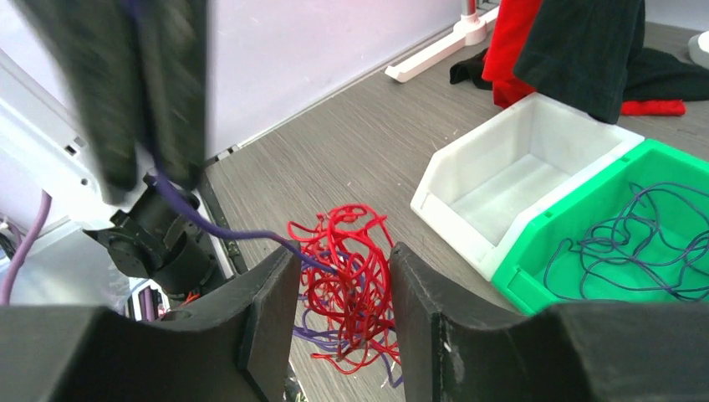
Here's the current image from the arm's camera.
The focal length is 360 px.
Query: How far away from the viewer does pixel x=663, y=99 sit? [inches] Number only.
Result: 17.1
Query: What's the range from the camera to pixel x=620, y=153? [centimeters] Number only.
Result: 31.1
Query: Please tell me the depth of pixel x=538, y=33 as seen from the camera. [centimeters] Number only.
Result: 28.0
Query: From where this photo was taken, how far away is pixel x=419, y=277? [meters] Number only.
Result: 0.101
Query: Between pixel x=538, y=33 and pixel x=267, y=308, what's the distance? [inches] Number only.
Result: 11.8
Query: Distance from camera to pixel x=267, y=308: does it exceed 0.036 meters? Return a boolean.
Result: true
